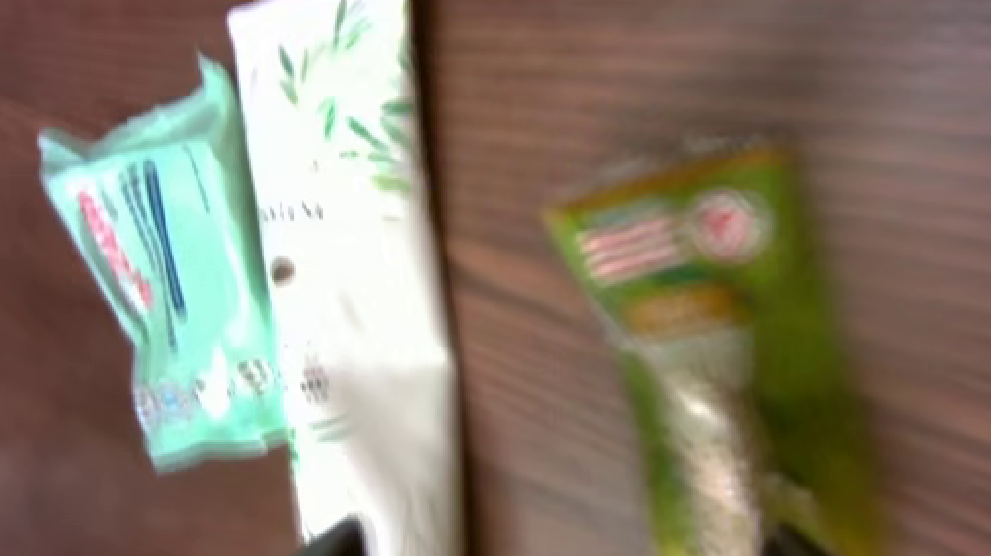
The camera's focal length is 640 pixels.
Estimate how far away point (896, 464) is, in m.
0.176
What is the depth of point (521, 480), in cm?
21.9
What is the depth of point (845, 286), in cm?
16.9
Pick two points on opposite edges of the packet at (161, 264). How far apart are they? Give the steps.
Actual span ≈ 12.2 cm
Edges: (135, 119), (197, 460)
Span in pixels = √((197 − 135)² + (460 − 119)²) = 347 px
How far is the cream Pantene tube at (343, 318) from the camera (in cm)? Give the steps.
Actual span ≈ 4.8 cm
Edges: (276, 326), (441, 307)
Span in pixels = √((441 − 276)² + (326 − 307)²) = 166 px
Distance = focal length × actual span ÷ span in pixels = 640 × 4.8 ÷ 166 = 18.5 cm
